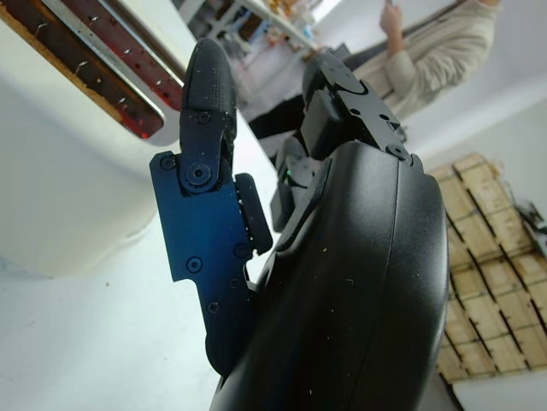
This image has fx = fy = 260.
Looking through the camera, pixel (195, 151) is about 8 cm away.
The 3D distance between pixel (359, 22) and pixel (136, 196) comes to 369 cm.
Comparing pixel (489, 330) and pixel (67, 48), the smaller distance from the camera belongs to pixel (67, 48).
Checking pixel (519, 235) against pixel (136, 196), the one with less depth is pixel (136, 196).
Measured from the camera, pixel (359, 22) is 296 cm away.
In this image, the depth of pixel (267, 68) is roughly 277 cm.
